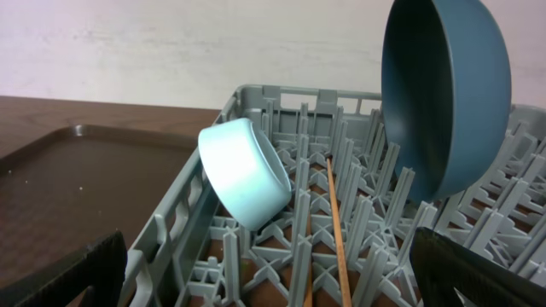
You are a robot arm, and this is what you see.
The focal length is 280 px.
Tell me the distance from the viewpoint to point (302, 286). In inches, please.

Estimated at 8.6 in.

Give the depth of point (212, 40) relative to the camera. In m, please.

Roughly 0.555 m.

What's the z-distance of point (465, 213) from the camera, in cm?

It's roughly 34.8 cm from the lens.

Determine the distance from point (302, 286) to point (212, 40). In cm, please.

Just about 49.3 cm.

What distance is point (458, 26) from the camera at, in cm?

Close to 17.6 cm.

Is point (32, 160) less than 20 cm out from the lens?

no

